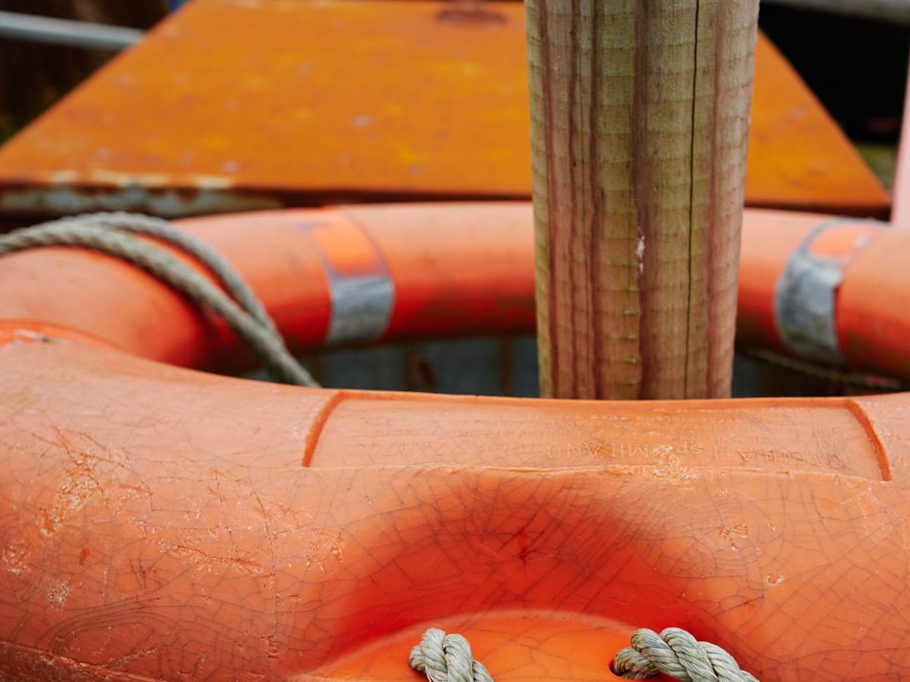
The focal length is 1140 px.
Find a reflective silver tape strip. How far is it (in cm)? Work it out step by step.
Location: (811, 301)
Opposite edges: (806, 359), (816, 227)
Apparent size = sqrt((816 - 806)**2 + (359 - 227)**2) = 132 px
Actual size ~ 9.9 cm
Distance from the camera = focal length * actual size / apparent size = 1140 * 9.9 / 132 = 85.5 cm
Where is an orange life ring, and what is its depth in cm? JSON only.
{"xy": [563, 507], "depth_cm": 51.5}
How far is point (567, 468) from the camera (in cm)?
52.2
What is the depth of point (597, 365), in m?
0.622
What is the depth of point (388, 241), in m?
0.869
